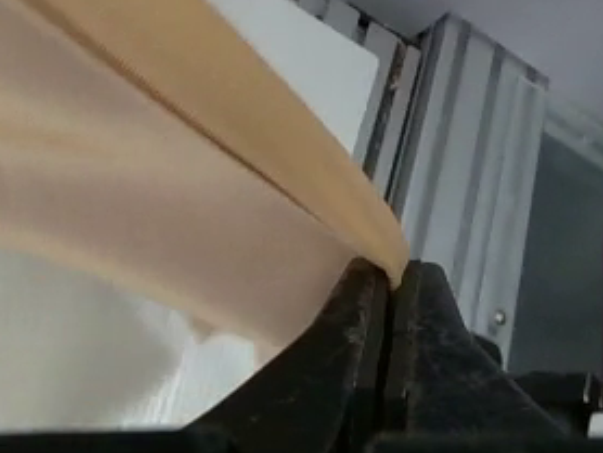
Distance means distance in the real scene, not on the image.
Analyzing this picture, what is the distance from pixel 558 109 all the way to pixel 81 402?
369 millimetres

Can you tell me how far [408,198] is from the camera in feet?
1.592

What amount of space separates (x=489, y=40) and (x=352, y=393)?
1.635 feet

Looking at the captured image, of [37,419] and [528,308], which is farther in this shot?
[528,308]

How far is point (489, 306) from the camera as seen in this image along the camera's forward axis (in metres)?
0.486

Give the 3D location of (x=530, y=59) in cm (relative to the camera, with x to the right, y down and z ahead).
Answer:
(15.3, -11.2, 55.0)

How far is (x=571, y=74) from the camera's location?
55.1cm

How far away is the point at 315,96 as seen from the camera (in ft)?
1.546

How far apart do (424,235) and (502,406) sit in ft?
1.328

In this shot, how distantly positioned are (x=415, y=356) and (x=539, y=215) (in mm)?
457

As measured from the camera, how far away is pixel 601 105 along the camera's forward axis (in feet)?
1.876

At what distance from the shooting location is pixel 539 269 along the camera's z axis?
20.39 inches

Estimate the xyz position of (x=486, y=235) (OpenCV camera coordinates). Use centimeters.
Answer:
(11.2, 0.5, 50.4)

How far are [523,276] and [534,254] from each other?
0.73 inches

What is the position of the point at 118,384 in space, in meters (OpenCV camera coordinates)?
(-0.076, 0.066, 0.376)

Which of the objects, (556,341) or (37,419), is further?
(556,341)

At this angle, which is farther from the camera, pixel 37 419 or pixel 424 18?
pixel 424 18

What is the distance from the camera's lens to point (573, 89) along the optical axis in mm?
565

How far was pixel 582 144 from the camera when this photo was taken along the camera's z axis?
1.880ft

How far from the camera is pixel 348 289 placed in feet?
0.414

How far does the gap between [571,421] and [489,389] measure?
244 millimetres
